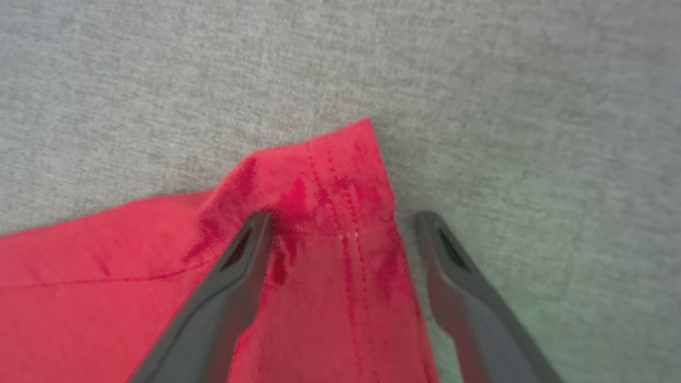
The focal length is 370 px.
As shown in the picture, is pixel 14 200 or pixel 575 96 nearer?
pixel 575 96

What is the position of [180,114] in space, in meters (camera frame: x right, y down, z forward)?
(-0.045, -0.022, 0.102)

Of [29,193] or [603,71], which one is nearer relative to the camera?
[603,71]

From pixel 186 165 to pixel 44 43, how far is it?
61 mm

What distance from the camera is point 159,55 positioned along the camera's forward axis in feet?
0.339

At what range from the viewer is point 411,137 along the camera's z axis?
0.094 meters

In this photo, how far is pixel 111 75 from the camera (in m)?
0.105

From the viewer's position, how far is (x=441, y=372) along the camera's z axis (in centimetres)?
9.4

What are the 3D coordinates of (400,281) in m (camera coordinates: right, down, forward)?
(0.015, 0.023, 0.092)

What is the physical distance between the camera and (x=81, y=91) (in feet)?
0.349

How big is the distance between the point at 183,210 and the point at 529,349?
88 mm

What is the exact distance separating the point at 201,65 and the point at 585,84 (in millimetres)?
101

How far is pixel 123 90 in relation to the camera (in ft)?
0.343

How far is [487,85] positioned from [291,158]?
53 millimetres

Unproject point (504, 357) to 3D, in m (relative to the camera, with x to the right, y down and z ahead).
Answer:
(0.029, 0.030, 0.064)

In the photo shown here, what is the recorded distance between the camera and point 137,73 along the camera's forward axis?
104 mm

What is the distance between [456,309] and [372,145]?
43 mm

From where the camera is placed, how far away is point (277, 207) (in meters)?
0.097

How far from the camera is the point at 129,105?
104 millimetres

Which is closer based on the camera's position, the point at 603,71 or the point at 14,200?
the point at 603,71

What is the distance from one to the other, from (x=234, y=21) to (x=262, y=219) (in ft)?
0.181
